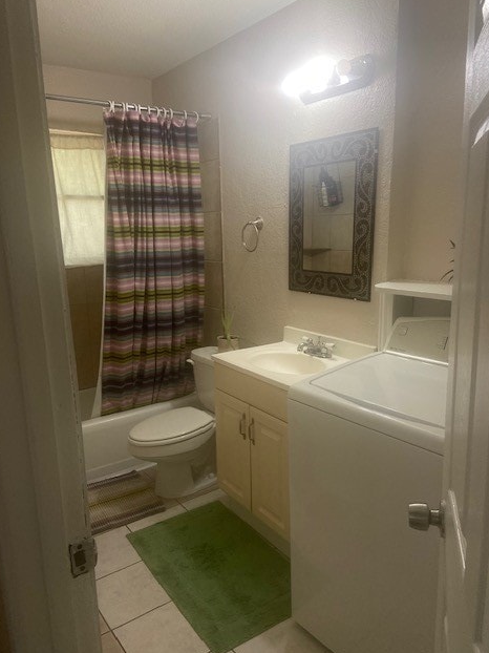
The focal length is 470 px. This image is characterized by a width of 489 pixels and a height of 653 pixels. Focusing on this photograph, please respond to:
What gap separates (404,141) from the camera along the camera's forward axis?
73.1 inches

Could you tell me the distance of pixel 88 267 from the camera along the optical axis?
3.09 meters

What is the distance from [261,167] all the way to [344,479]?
1.69 m

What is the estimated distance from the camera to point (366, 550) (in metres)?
1.36

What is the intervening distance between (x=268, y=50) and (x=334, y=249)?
3.47ft

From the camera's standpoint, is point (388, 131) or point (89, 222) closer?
point (388, 131)

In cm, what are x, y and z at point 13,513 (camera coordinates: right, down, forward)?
(-29, 24, 59)

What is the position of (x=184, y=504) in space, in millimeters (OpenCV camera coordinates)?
(-328, 968, 2539)

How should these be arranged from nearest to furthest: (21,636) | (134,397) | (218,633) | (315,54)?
(21,636), (218,633), (315,54), (134,397)

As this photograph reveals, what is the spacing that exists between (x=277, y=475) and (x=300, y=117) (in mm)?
1623

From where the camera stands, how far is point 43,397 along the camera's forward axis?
1.96ft

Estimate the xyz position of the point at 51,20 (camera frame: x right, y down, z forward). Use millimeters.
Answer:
(-924, -1468, 2249)

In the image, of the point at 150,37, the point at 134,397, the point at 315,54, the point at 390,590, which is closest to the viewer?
the point at 390,590

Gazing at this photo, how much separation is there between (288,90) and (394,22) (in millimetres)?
570

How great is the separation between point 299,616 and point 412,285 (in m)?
1.31

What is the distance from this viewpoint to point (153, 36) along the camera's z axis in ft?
8.12

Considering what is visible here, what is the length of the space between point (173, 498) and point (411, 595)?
1.60 meters

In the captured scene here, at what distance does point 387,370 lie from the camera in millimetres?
1643

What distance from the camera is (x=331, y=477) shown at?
4.70 ft

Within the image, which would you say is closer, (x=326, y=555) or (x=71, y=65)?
(x=326, y=555)

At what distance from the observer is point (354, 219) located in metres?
2.02

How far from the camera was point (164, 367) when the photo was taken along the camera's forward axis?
298 centimetres

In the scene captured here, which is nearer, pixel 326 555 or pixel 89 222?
pixel 326 555
